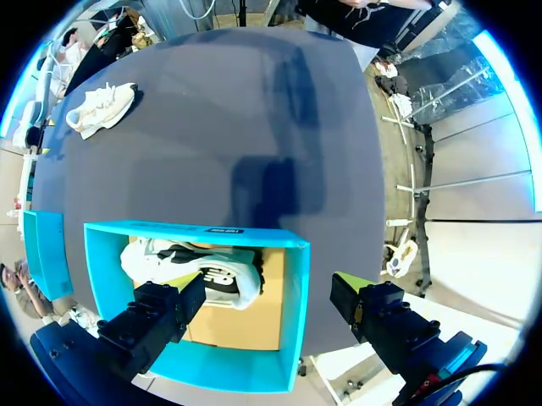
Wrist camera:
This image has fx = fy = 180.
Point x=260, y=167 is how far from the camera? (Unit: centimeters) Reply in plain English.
34.5cm.

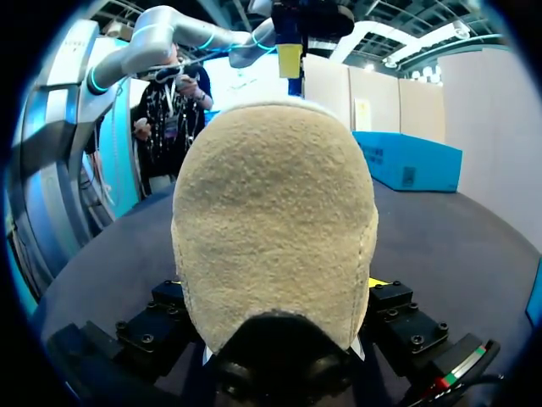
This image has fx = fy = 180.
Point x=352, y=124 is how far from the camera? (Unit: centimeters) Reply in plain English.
194.6cm.

